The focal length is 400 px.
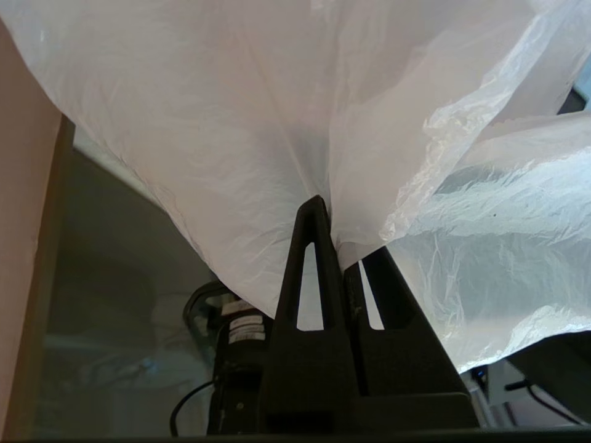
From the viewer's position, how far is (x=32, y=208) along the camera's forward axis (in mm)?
441

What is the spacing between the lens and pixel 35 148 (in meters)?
0.471

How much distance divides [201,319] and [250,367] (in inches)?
4.92

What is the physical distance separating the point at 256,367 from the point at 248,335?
0.039 meters

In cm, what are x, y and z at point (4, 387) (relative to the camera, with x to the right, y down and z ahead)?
(-25.7, 14.6, 34.8)

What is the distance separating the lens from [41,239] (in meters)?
0.433

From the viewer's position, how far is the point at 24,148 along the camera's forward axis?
45.6cm

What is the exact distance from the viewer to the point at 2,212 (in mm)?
400

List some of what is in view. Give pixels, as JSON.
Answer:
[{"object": "pink band", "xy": [285, 122]}]

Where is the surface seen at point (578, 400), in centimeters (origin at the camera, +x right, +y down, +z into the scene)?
(21.6, 13.7, 30.2)

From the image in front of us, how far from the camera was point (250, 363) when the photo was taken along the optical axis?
0.401 metres

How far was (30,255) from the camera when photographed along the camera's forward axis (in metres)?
0.418

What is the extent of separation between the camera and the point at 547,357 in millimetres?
325

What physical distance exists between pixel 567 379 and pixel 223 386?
0.989 feet
